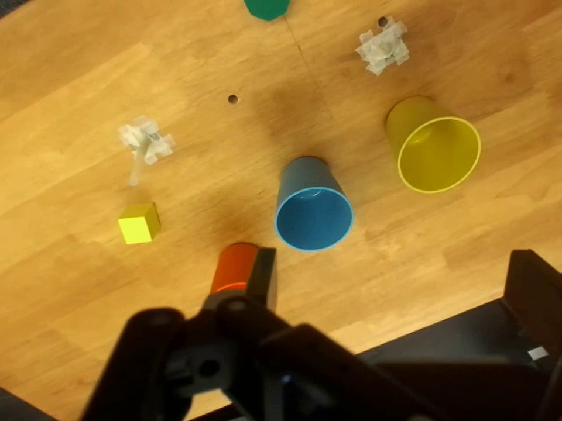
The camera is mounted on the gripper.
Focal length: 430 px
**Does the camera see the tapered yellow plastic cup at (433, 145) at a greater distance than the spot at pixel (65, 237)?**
no

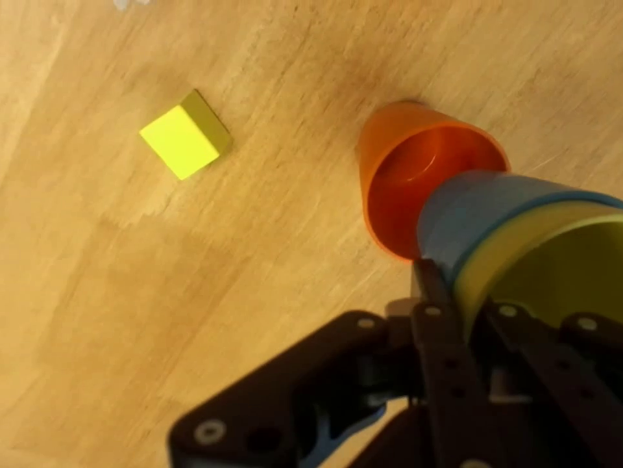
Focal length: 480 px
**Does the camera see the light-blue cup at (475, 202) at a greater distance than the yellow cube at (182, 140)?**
no

